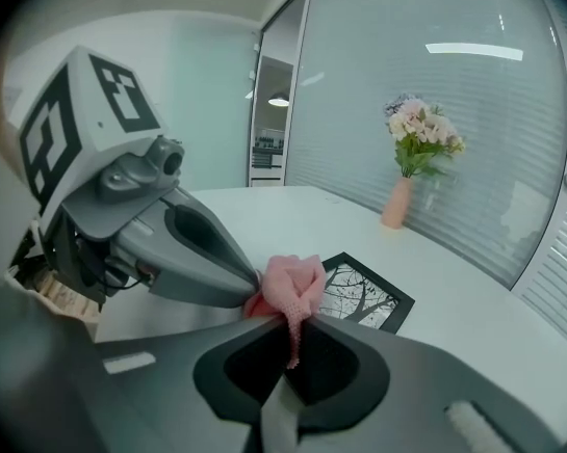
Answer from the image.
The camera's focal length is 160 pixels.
Going by depth from the camera, is the point at column 323, row 171 the nearer one relative to the point at column 159, row 195? Answer yes or no.
Answer:
no
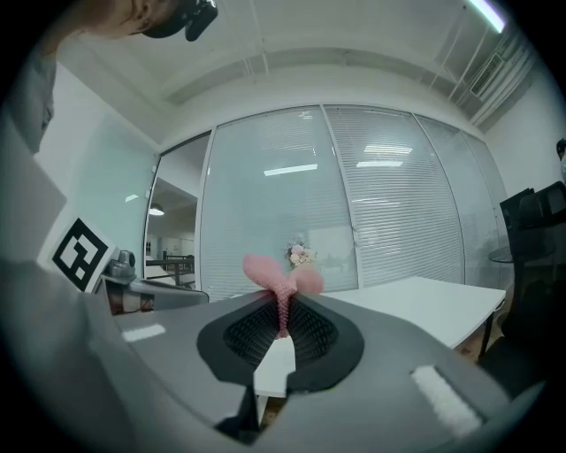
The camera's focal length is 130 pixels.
Going by depth from the camera, is the point at column 213, row 226 the nearer one relative to the point at column 354, row 212? Answer yes or no.
Answer:
no
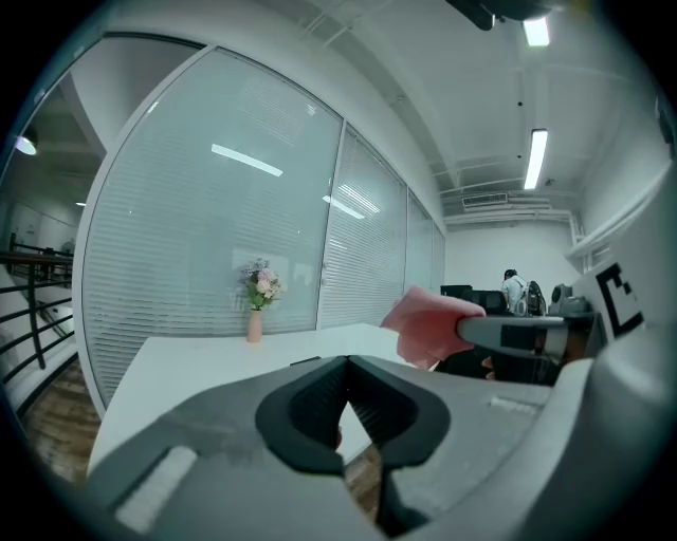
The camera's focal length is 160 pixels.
Going by depth from the camera, is the point at column 245, row 261 the nearer one relative to the point at column 339, row 323? Answer yes or no.
Answer:
yes
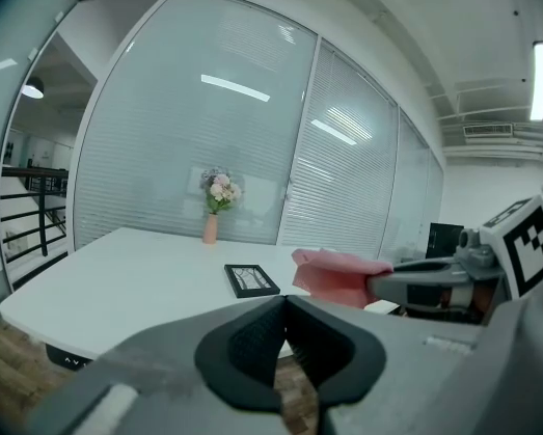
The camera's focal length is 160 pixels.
Going by depth from the camera, is the point at column 421, row 249 the nearer one relative to the point at column 272, row 242? Answer yes or no.
Answer:
no
